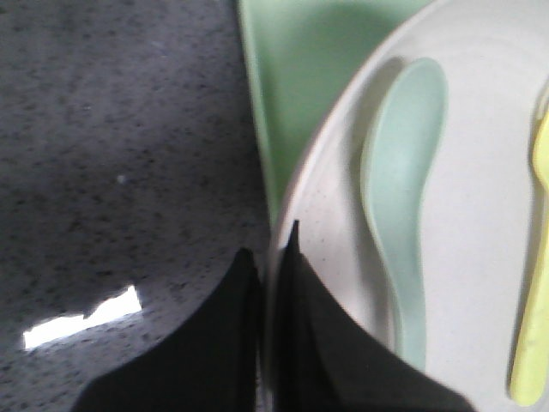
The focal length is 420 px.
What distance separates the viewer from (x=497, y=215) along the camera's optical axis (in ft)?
0.627

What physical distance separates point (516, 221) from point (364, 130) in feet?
0.321

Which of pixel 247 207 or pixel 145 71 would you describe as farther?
pixel 247 207

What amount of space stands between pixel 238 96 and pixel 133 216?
0.077 meters

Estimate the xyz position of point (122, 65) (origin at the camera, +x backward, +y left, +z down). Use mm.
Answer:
(-184, 67, -53)

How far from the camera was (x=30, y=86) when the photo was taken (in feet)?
0.549

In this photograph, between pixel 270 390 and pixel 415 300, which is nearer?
pixel 270 390

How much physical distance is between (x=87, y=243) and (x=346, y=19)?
178 mm

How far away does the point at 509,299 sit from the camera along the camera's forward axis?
0.199m

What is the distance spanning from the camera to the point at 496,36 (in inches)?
6.57

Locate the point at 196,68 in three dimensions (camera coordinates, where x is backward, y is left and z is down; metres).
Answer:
(-0.199, 0.037, -0.056)

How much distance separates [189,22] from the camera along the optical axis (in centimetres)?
19.8

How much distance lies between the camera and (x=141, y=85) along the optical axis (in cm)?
18.8

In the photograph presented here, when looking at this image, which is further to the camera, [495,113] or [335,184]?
[495,113]

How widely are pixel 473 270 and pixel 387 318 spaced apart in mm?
50

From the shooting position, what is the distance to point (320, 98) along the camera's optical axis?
230 millimetres

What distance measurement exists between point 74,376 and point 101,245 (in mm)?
54

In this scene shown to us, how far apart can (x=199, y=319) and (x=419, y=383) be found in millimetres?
41

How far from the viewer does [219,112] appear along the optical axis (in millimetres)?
205

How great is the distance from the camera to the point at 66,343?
0.172 meters

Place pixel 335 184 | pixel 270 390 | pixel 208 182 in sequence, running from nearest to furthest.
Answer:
pixel 270 390 < pixel 335 184 < pixel 208 182

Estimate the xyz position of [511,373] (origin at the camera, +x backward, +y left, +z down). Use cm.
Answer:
(-20.6, -11.5, 9.1)

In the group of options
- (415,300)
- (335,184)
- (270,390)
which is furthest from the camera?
(415,300)
